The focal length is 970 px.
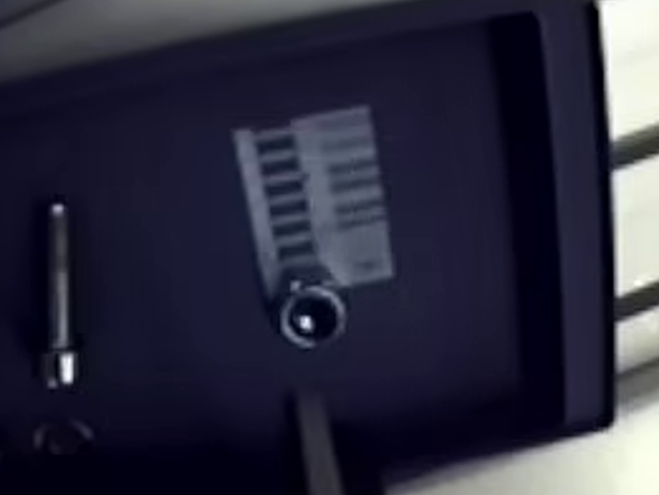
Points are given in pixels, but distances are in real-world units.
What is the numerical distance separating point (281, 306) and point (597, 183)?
90mm

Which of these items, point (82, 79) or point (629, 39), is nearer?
point (82, 79)

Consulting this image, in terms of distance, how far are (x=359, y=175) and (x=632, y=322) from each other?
0.347ft

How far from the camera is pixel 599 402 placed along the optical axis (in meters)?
0.271

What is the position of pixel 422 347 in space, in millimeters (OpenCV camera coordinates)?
(27, 29, 281)

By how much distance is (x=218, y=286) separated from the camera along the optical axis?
0.873ft

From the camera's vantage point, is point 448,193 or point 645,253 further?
point 645,253

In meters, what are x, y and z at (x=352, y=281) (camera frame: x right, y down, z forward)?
(0.006, 0.009, 0.270)

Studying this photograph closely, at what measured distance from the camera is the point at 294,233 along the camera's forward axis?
0.859 ft

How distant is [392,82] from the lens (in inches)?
9.78

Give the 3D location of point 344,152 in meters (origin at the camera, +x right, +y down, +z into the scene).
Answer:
(0.004, -0.025, 0.254)

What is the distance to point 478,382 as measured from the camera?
0.288 metres

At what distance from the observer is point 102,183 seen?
0.251 m

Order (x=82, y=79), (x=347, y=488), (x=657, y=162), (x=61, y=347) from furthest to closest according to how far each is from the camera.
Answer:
(x=657, y=162) > (x=61, y=347) > (x=82, y=79) > (x=347, y=488)

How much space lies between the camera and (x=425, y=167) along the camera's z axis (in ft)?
0.850

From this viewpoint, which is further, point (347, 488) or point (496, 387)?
point (496, 387)

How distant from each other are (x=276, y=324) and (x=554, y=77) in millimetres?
103

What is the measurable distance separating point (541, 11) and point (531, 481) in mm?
154

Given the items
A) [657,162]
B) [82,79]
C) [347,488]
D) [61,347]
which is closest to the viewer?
[347,488]

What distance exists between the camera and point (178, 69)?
218mm

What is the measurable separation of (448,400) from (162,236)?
0.099 metres

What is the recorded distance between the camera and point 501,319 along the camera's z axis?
11.03 inches

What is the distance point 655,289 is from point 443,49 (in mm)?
109
